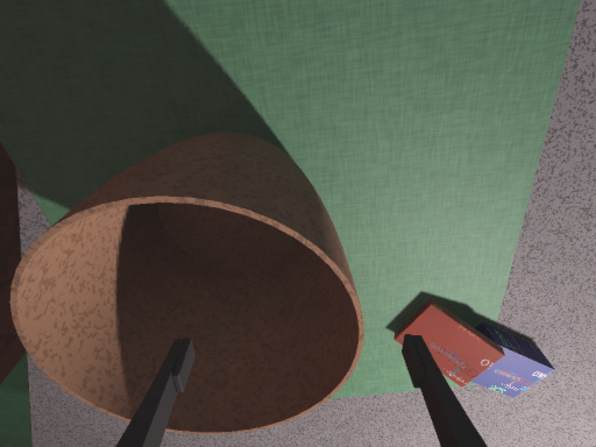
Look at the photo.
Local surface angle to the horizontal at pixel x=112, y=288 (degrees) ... 83°
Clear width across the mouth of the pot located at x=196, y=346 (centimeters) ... 16cm
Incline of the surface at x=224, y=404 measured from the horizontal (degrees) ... 89°
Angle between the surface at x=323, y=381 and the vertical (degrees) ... 1°
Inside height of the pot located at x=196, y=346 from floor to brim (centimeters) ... 14cm
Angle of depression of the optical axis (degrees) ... 58°
